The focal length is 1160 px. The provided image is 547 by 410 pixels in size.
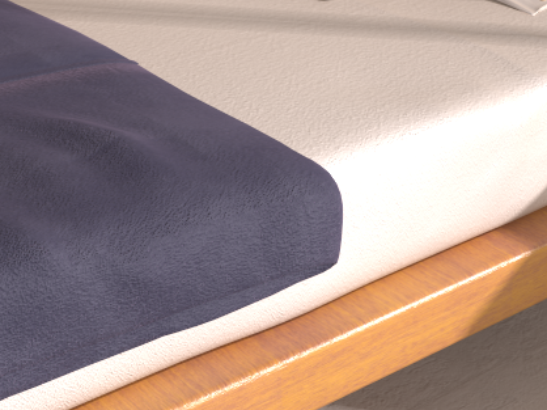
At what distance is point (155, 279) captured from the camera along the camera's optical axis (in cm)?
155

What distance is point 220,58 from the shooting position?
7.01 feet

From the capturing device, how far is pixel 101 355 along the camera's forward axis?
157 centimetres

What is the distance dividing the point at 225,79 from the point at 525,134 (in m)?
0.52

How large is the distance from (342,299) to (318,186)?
257 millimetres

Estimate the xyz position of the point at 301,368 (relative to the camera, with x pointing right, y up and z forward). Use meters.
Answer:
(0.04, -0.25, 1.76)

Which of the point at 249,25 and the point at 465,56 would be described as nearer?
the point at 465,56

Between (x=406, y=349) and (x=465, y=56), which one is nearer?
(x=406, y=349)

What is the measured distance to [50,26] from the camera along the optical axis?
89.9 inches

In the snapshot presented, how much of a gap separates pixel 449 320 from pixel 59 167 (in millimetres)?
708

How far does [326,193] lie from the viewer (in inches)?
67.3

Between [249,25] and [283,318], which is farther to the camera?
[249,25]

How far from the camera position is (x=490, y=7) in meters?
2.35

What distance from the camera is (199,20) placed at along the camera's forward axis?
2.33 m

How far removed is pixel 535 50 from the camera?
6.97ft

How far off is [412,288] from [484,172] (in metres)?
0.23

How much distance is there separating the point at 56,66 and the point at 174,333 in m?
0.64

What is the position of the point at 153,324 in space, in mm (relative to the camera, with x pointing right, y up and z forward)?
(-166, -166, 1605)

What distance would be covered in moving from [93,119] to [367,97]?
0.46m

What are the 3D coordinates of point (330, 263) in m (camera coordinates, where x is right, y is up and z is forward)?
(0.09, -0.09, 1.76)

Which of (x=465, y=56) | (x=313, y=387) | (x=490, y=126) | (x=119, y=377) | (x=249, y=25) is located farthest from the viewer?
(x=249, y=25)

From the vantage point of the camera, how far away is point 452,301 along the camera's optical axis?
1928 millimetres

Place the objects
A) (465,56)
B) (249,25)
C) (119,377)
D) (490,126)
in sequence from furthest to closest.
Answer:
(249,25) > (465,56) > (490,126) > (119,377)
